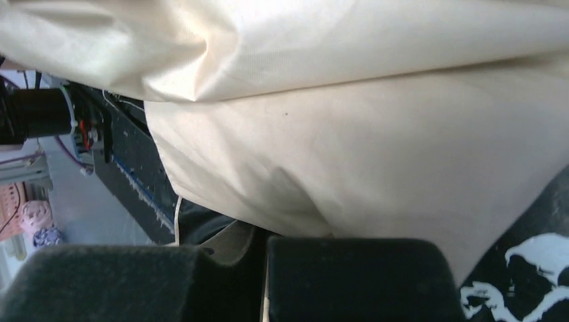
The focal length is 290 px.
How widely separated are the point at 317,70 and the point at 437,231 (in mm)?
64

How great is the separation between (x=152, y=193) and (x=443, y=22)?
288 millimetres

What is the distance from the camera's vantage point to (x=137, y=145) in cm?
29.8

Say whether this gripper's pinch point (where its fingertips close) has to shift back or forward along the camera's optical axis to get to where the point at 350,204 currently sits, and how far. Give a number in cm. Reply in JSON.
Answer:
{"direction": "back", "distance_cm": 5.5}

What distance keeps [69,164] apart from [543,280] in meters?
0.614

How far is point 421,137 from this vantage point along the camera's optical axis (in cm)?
9.0

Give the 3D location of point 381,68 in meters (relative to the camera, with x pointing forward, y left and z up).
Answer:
(0.090, -0.030, 0.030)

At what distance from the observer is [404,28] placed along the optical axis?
81 millimetres

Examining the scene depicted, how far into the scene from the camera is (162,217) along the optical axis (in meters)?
0.291

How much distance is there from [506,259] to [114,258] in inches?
4.98

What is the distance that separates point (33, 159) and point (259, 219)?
2.534 ft

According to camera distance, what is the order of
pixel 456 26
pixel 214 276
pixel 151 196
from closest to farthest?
1. pixel 214 276
2. pixel 456 26
3. pixel 151 196

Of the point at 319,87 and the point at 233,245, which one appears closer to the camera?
the point at 233,245

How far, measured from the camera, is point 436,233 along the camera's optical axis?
91mm

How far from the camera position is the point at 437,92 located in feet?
0.297

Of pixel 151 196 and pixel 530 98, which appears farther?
pixel 151 196

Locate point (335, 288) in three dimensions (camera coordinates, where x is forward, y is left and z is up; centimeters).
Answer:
(3.0, -0.5, -1.3)

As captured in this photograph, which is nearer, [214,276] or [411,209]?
[214,276]

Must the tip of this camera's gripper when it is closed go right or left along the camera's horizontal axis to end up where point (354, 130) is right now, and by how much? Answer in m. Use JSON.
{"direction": "right", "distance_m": 0.031}

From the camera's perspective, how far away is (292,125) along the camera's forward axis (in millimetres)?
101

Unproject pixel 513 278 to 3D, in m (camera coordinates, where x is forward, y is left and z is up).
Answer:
(0.105, -0.084, -0.042)

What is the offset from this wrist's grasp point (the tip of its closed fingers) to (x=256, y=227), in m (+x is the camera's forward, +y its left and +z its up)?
(-0.054, 0.001, -0.003)

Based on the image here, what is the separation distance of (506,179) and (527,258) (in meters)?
0.035

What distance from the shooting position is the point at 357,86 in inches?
3.83

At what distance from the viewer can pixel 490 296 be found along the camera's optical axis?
0.111 metres

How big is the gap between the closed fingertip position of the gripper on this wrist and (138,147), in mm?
211

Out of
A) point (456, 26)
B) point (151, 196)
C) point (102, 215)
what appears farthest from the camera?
point (102, 215)
